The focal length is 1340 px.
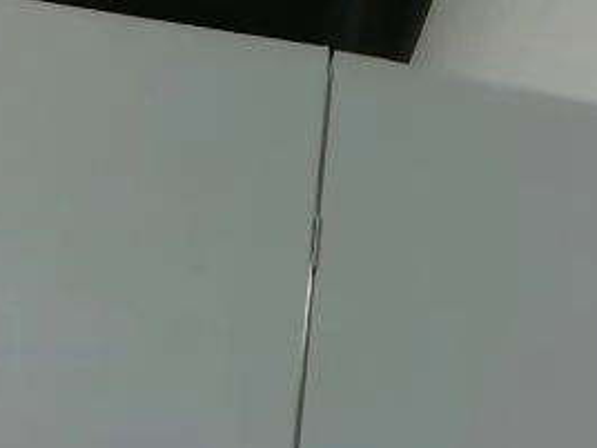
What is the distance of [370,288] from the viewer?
0.941 metres

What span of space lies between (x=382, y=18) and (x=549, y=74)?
4.045ft

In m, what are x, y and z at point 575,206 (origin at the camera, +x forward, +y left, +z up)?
(1.014, -0.206, 0.013)

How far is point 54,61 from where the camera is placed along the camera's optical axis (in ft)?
3.223

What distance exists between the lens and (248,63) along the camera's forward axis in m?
1.017

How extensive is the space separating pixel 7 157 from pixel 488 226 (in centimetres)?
34.8

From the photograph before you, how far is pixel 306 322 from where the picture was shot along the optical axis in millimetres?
917

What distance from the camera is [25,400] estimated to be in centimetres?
84.2

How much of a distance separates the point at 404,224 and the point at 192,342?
18.7 centimetres

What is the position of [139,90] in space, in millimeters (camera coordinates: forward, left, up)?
(985, 116, 98)

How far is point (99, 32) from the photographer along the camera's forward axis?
1003 millimetres

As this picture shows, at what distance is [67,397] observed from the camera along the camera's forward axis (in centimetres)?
85.0

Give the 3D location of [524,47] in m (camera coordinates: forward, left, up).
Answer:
(2.439, -0.401, 0.312)

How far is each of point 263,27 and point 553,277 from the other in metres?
2.974

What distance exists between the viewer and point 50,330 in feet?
2.859

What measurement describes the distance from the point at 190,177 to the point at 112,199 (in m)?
0.060

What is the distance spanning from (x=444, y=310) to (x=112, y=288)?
23.2 centimetres

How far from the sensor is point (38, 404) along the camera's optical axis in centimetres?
84.4
